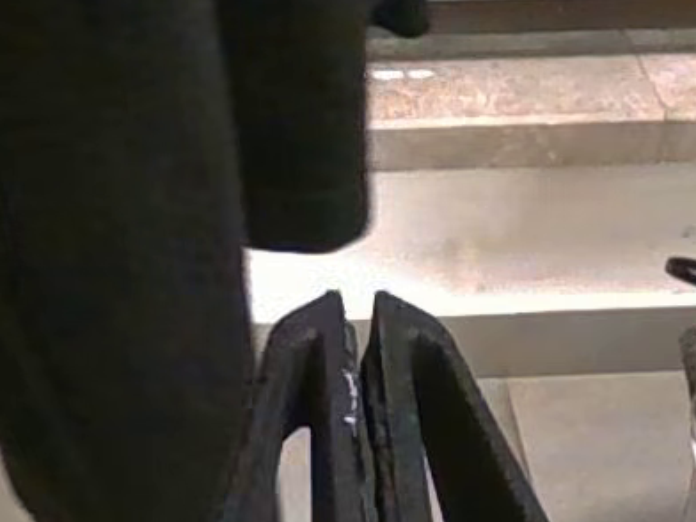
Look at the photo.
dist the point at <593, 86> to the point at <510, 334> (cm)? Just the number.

22.4

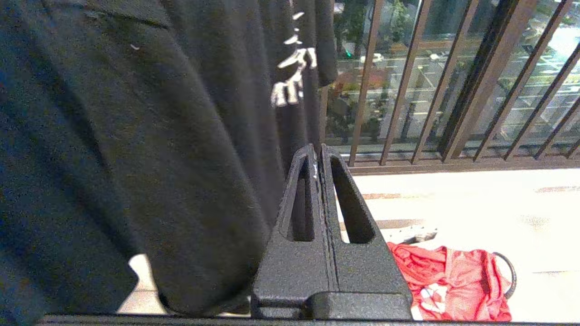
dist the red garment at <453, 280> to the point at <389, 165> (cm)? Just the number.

48.6

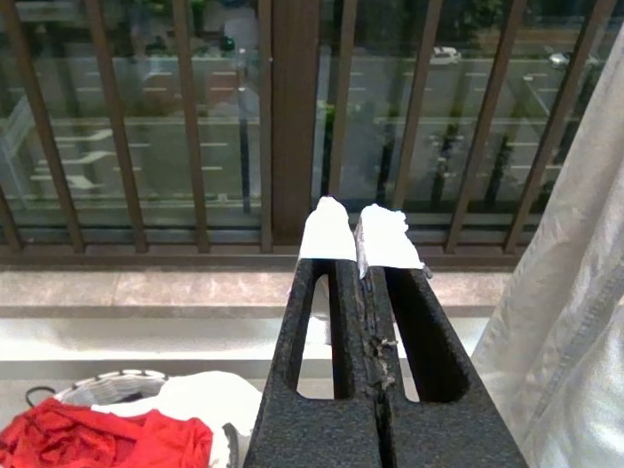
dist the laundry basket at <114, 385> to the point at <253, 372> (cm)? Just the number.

42.3

